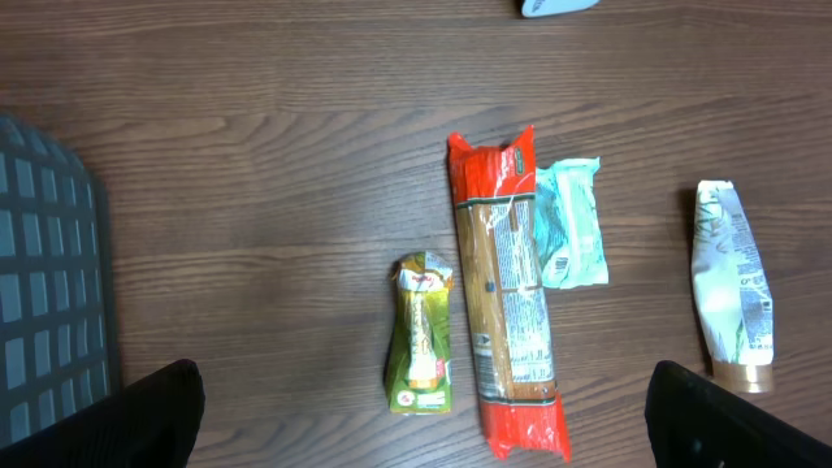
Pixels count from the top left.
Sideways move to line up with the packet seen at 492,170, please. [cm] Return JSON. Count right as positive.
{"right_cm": 6.5}
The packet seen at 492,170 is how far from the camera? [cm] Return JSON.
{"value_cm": 37.2}
